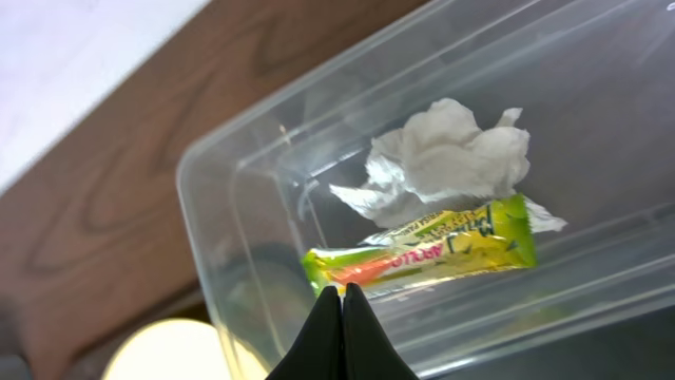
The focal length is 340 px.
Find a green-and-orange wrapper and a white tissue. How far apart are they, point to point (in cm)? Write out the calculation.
Green-and-orange wrapper: pixel (450, 246), depth: about 19.4 cm
White tissue: pixel (444, 165), depth: about 19.2 cm
Difference in the image plane: about 4.6 cm
Depth difference = 19.4 - 19.2 = 0.2 cm
Straight-line distance = sqrt(difference in the image plane^2 + depth difference^2) = sqrt(4.6^2 + 0.2^2) = 4.6 cm
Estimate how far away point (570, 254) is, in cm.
20.3
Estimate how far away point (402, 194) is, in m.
0.208
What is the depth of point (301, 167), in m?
0.271
